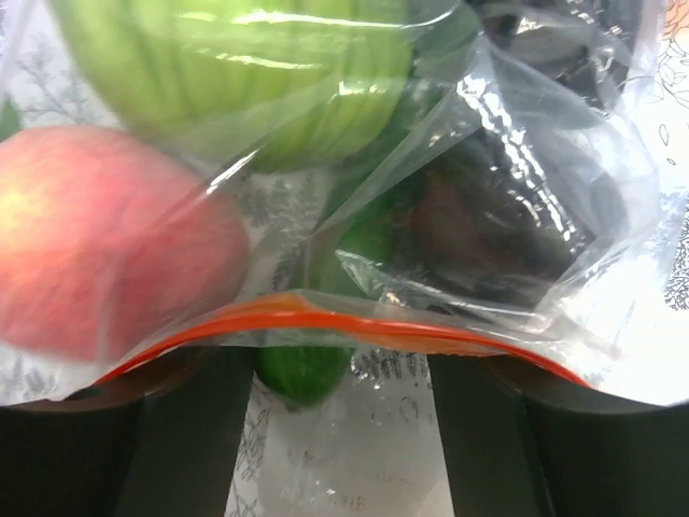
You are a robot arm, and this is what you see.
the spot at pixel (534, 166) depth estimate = 0.149 meters
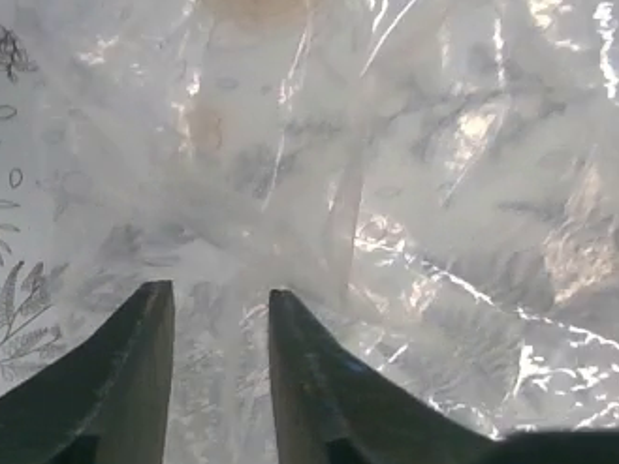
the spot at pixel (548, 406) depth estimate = 0.292 meters
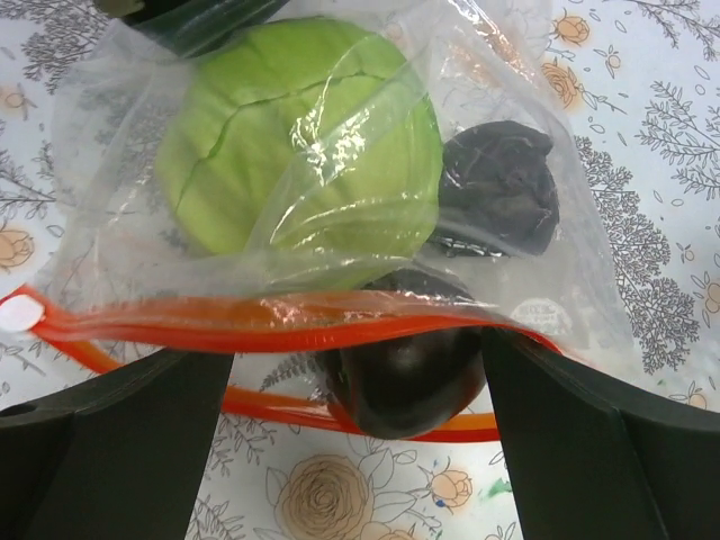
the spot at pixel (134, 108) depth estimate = 0.199 meters
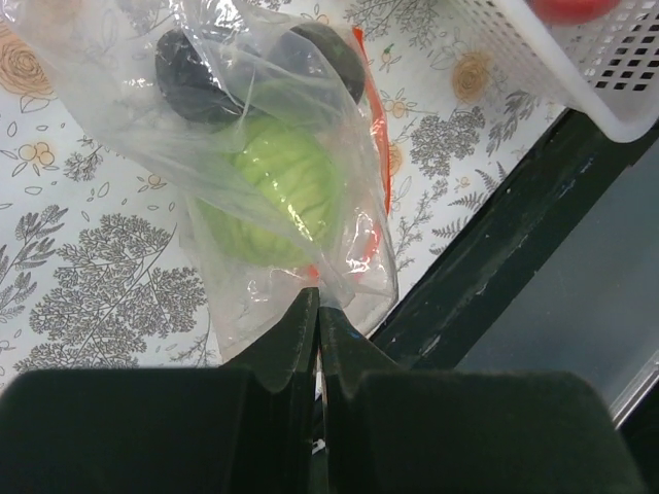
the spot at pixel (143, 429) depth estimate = 0.030 meters
